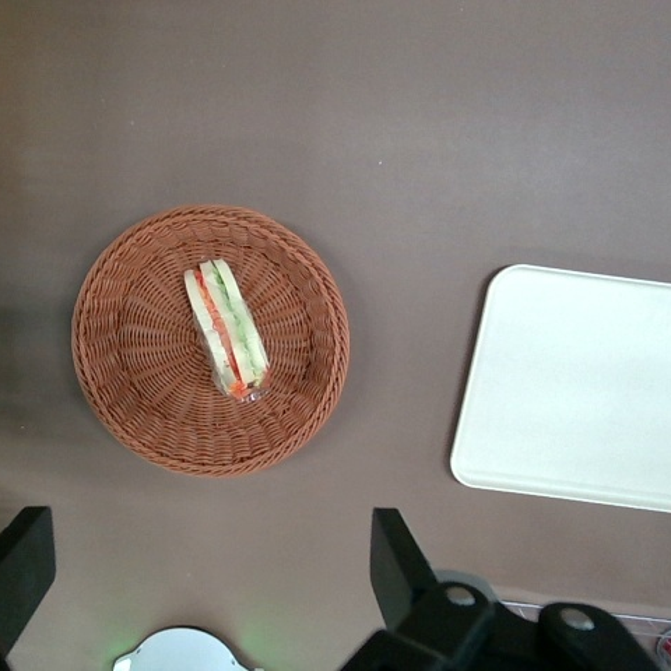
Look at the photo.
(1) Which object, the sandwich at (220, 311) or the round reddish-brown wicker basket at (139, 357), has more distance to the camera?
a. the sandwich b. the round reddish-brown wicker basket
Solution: b
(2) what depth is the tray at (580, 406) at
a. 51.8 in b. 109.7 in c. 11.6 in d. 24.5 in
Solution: d
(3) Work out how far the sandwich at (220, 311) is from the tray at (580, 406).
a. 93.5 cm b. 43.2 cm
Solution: b
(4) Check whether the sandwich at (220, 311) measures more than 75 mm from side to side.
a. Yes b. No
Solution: b
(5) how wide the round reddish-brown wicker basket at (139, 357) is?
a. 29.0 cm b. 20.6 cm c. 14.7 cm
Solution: a
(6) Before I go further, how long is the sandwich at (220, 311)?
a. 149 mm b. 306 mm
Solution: a
